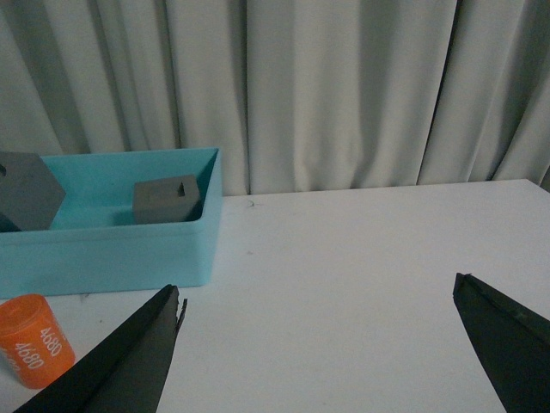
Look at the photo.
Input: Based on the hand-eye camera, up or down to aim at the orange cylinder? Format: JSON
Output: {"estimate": "down"}
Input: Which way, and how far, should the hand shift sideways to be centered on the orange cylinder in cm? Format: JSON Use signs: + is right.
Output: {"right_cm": -22.0}
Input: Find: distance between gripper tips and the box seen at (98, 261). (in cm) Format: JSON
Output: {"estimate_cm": 37.3}
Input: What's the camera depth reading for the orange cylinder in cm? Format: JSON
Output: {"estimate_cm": 30.0}
